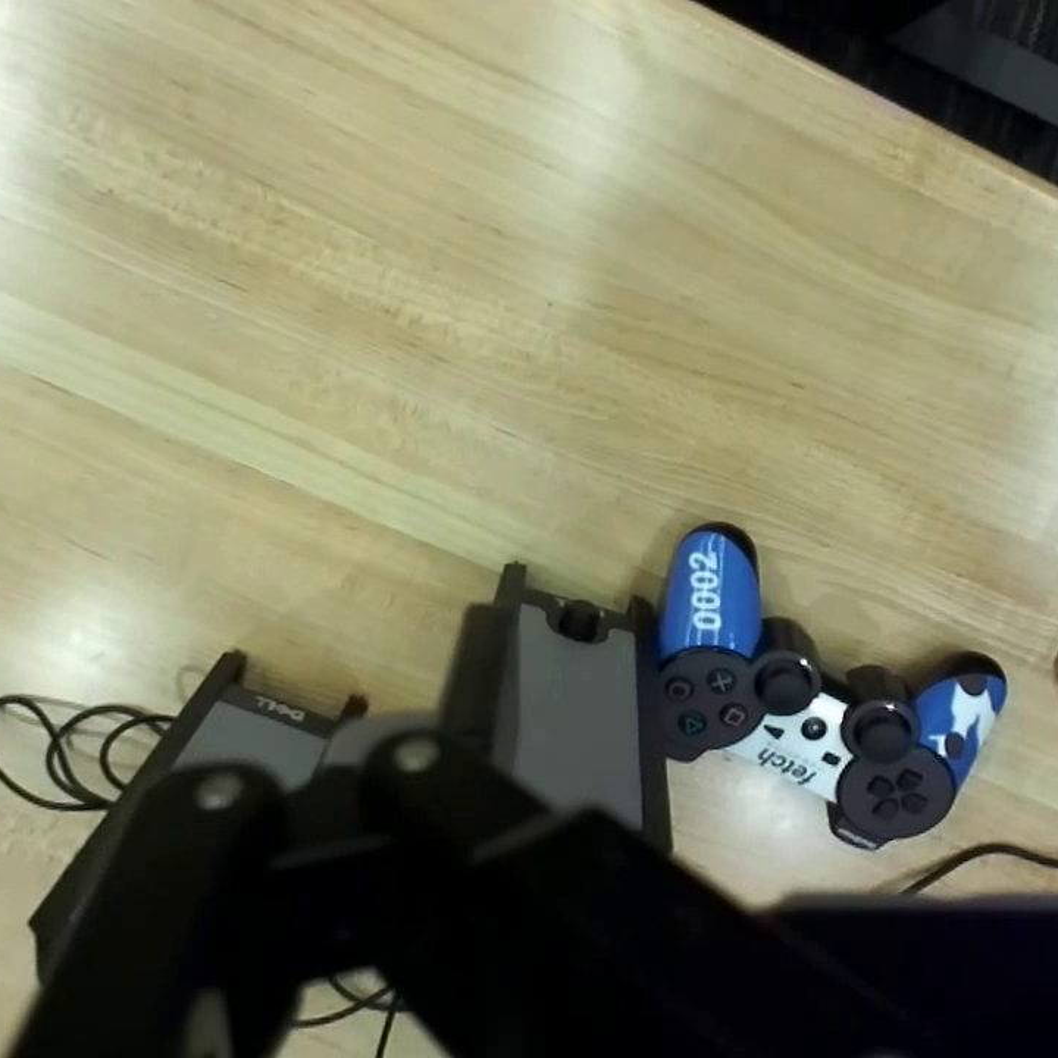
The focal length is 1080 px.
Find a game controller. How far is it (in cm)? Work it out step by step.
Location: (867, 744)
Endpoints: (662, 620), (967, 776)
Span in the image = sqrt((967 - 662)^2 + (776 - 620)^2) = 343 px
Physical span: about 14.0 cm
Distance = focal length * physical span / span in the image = 1080 * 14.0 / 343 = 44.1 cm
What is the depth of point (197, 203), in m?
0.42
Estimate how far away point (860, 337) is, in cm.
43.8
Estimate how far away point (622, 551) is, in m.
0.46
